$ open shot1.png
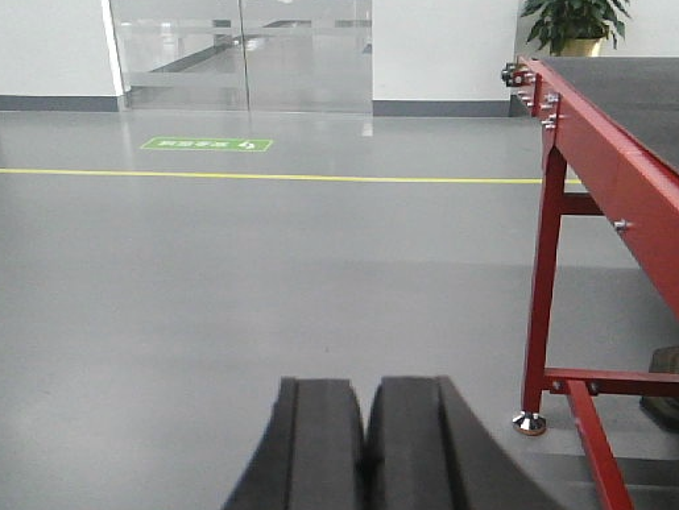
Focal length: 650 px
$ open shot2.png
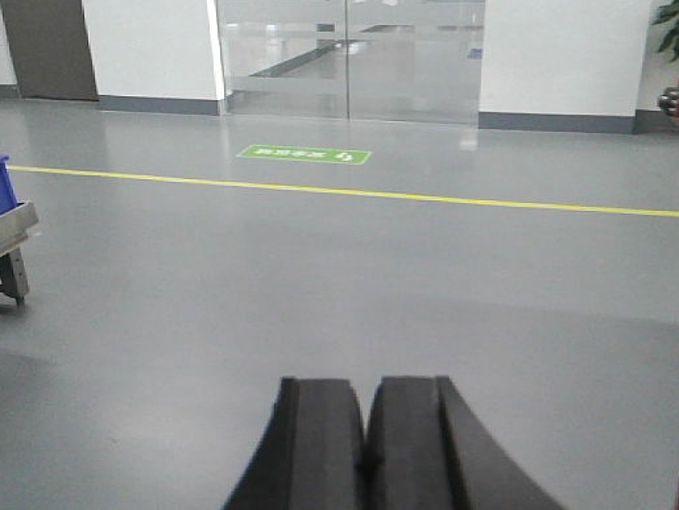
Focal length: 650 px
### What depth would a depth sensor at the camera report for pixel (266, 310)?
That's 2.07 meters.

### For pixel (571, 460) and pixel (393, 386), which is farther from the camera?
Pixel (571, 460), by depth.

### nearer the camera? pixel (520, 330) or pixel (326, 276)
That would be pixel (520, 330).

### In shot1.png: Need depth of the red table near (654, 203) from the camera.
The red table near (654, 203) sits about 0.74 meters away.

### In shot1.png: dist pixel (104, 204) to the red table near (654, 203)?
Estimated: 2.66 meters.

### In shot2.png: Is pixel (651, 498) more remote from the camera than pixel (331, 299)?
no

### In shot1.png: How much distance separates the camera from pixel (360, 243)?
It's 2.49 meters away.

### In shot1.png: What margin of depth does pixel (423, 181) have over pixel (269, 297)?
About 1.03 meters further away.

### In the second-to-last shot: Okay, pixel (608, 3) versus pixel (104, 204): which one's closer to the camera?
Pixel (104, 204).

